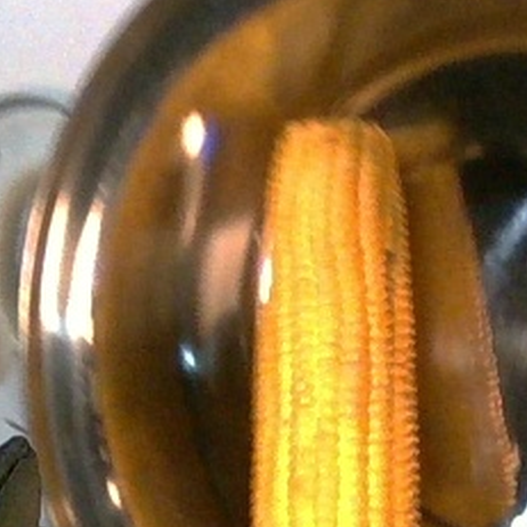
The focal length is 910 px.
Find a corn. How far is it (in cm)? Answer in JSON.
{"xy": [334, 466], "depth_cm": 26.8}
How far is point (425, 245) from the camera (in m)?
0.320
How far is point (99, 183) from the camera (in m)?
0.273
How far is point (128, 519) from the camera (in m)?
0.277
